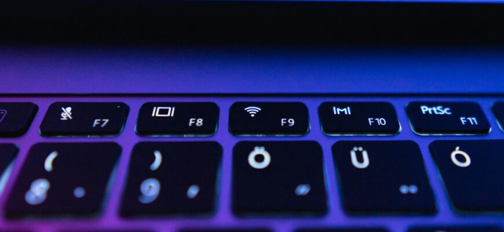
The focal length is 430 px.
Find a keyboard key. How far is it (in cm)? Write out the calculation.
Pixel: (62, 180)
Opposite edges: (6, 205), (119, 154)
Size in pixels = sqrt((119 - 6)**2 + (205 - 154)**2) = 124 px
True size ~ 2.0 cm
Distance = focal length * true size / size in pixels = 430 * 2.0 / 124 = 6.9 cm
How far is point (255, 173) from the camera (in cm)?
7.1
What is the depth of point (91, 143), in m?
0.07
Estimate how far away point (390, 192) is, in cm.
6.9
